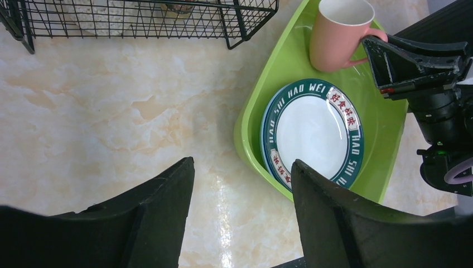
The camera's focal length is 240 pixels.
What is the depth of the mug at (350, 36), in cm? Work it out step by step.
True span: about 11.0 cm
Edge pixels: (310, 36), (386, 36)
Apparent span = 386 - 310 = 76 px
Distance from the camera = focal length * true span / apparent span = 240 * 11.0 / 76 = 34.7 cm
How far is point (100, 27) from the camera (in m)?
0.296
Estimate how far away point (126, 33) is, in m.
0.310
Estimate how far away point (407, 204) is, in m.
0.542
